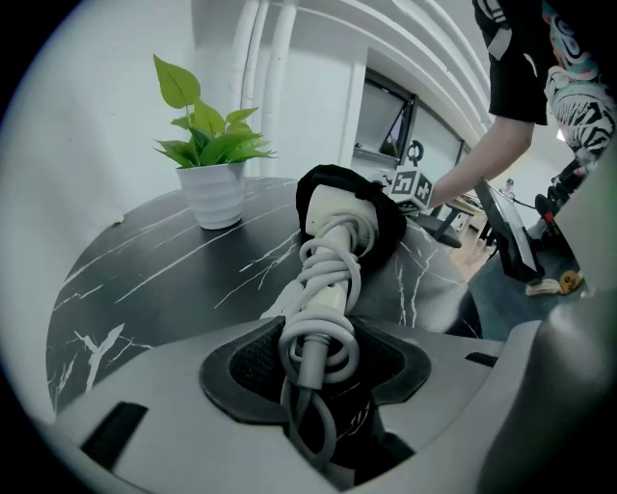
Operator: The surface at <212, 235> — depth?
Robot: about 19.4 cm
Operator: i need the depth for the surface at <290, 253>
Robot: about 18.4 cm
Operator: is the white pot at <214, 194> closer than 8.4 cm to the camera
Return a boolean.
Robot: false
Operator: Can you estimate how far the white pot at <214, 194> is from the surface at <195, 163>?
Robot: about 5.0 cm
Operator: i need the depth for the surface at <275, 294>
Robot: about 13.2 cm
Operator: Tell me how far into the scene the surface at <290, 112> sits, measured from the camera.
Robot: about 70.0 cm
